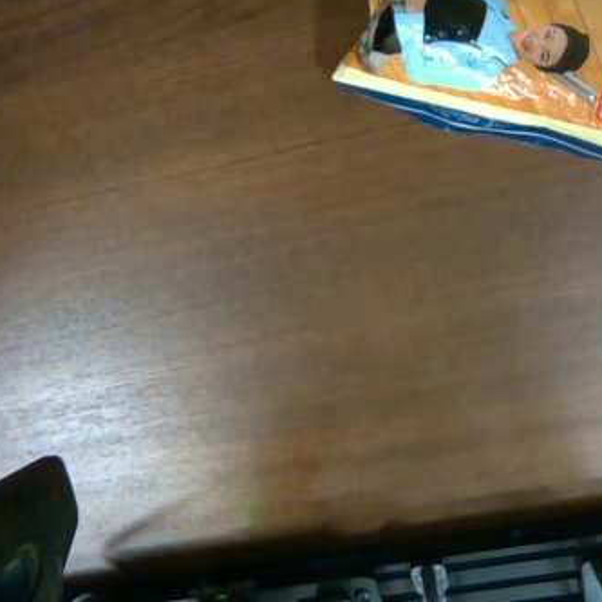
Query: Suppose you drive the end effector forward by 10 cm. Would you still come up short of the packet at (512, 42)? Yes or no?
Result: yes
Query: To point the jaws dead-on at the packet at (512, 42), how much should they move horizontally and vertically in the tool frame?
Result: 2.1 in to the right and 2.2 in up
